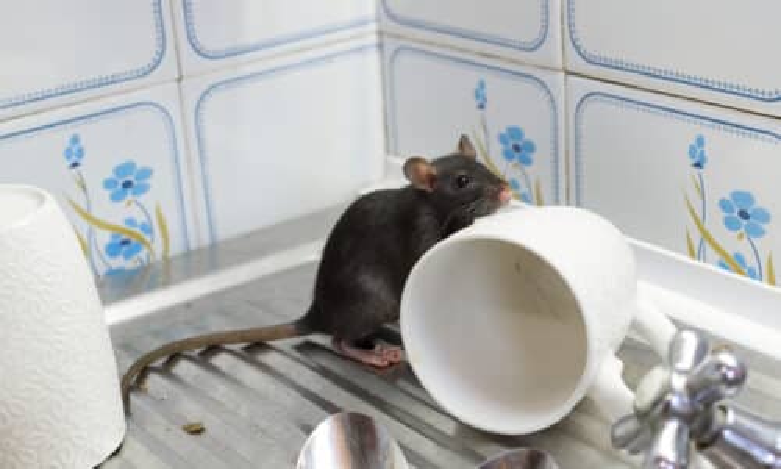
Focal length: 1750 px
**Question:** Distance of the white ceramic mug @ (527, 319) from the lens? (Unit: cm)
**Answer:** 73.6 centimetres

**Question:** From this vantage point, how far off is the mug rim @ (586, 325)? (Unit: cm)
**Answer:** 67.2 centimetres

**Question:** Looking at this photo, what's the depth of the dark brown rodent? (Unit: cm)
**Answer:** 78.1 centimetres

